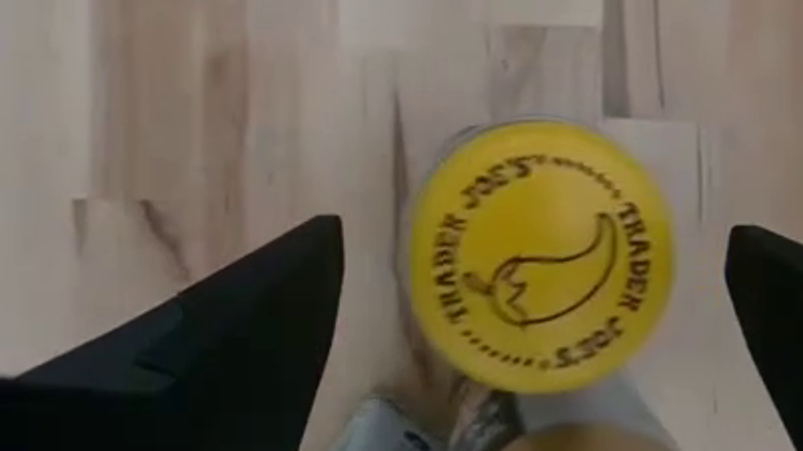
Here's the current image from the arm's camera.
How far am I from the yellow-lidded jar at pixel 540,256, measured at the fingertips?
0.3 cm
